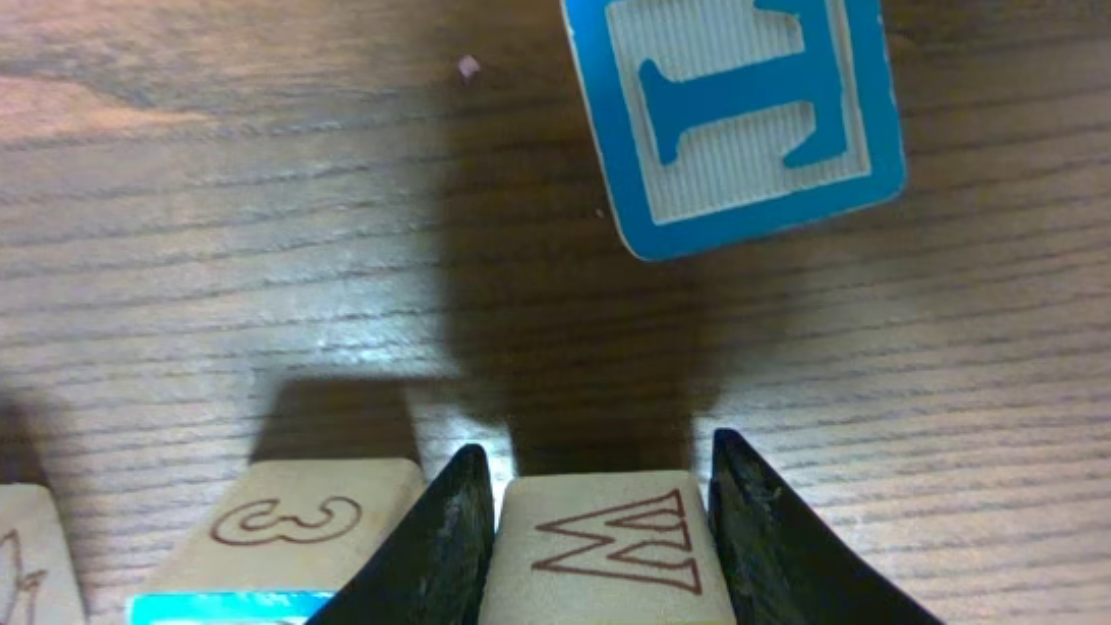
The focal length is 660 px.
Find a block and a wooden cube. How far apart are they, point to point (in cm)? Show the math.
Block: pixel (605, 554), depth ~ 8.4 cm
Wooden cube: pixel (308, 514), depth ~ 9.4 cm
Gap across the image ~ 4.2 cm
Depth gap = 9.4 - 8.4 = 1.0 cm
Total distance = sqrt(gap across the image**2 + depth gap**2) = sqrt(4.2**2 + 1.0**2) = 4.3 cm
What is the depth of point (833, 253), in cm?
10.1
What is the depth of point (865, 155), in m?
0.067
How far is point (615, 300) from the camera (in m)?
0.102
